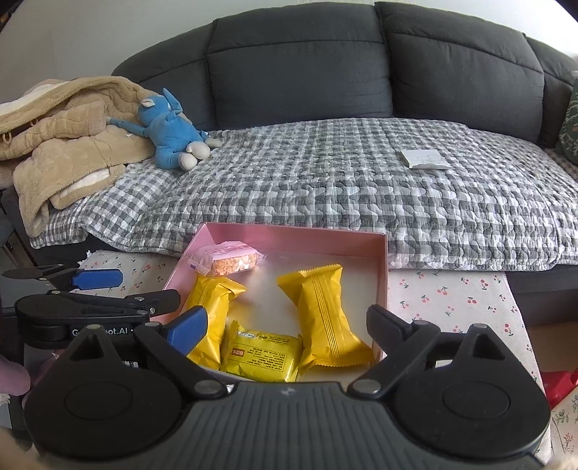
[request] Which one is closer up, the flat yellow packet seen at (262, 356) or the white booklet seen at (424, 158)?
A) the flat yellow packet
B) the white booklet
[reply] A) the flat yellow packet
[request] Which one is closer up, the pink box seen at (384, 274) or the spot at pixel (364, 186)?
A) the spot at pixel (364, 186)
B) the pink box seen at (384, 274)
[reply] B) the pink box seen at (384, 274)
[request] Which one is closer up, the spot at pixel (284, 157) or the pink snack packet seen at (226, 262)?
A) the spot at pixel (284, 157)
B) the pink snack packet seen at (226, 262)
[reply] B) the pink snack packet seen at (226, 262)
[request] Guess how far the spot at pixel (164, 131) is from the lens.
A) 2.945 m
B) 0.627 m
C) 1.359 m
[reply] B) 0.627 m
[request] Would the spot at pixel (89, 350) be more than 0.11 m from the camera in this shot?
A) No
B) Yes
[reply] A) No
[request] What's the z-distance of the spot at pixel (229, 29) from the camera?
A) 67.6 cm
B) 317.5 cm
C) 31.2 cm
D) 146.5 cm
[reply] A) 67.6 cm
